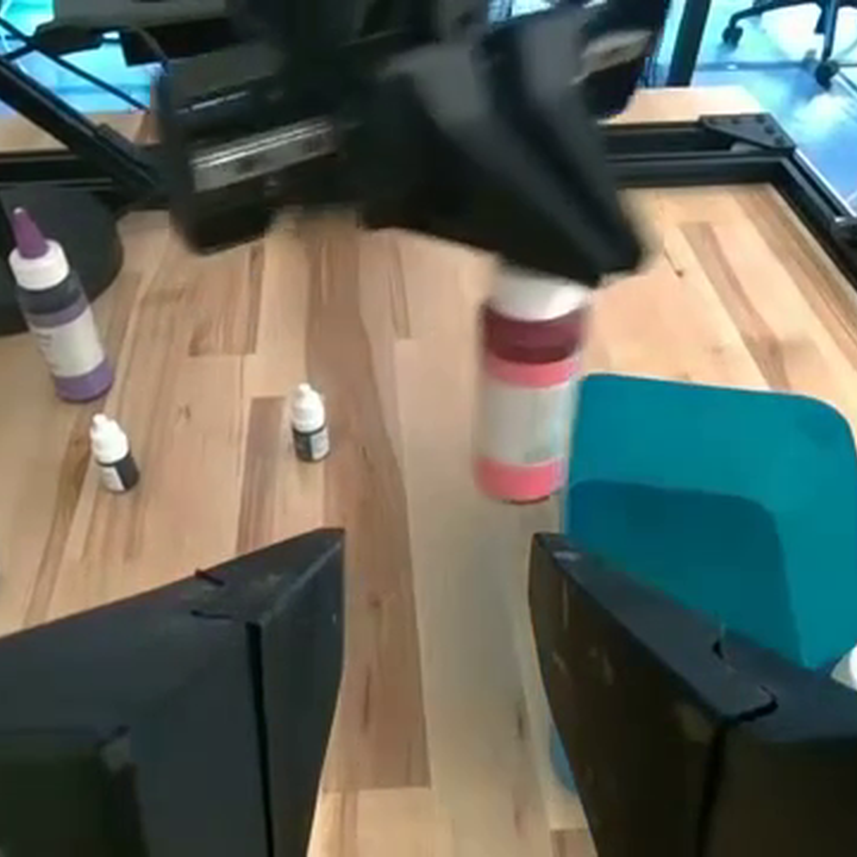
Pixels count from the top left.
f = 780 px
To avoid the taller purple bottle, the gripper should sidestep right.
If the taller purple bottle were picked up and set down at the box located at (717, 515), it would have traveled across the image to the right.
